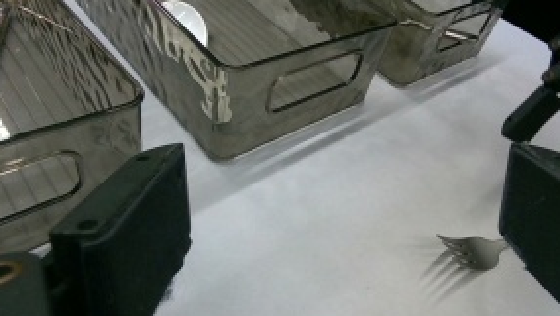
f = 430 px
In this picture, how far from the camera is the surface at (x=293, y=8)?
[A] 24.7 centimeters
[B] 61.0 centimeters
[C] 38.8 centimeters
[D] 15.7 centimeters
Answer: C
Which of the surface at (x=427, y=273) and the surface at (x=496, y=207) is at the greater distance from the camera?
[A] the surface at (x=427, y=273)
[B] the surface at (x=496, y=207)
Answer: B
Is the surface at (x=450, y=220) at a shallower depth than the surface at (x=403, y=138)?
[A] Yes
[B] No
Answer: A
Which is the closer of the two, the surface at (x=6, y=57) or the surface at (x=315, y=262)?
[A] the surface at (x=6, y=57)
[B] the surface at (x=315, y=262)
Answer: B
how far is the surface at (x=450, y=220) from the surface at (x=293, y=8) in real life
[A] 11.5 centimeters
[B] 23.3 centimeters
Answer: B
